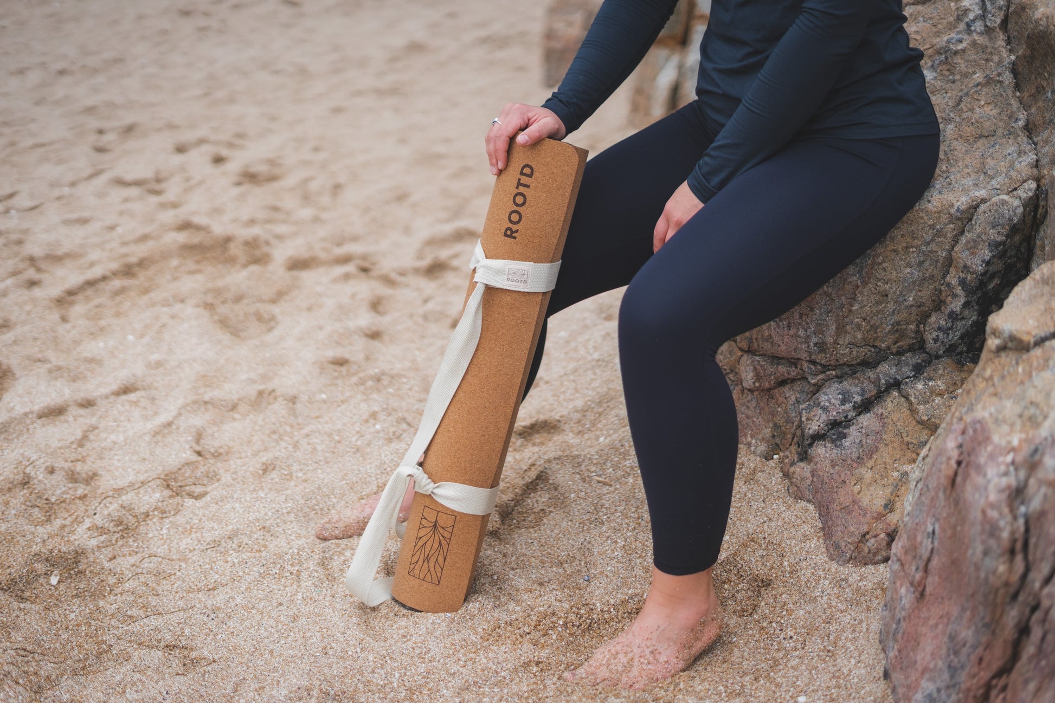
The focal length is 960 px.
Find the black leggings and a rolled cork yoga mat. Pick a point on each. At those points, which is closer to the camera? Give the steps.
Black leggings: pixel (715, 289), depth: about 114.4 cm
Rolled cork yoga mat: pixel (488, 377), depth: about 134.9 cm
Depths: 114.4 < 134.9
Closer to the camera: black leggings
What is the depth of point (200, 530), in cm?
154.9
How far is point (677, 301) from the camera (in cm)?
114.1
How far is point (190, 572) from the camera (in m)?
1.46
